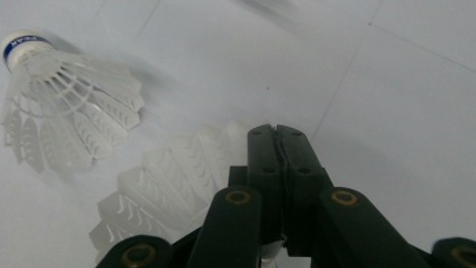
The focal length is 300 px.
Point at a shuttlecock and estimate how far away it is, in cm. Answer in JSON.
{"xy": [73, 105], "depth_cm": 17.3}
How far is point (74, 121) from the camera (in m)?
0.172
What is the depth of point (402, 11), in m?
0.175
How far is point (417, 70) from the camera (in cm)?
16.9
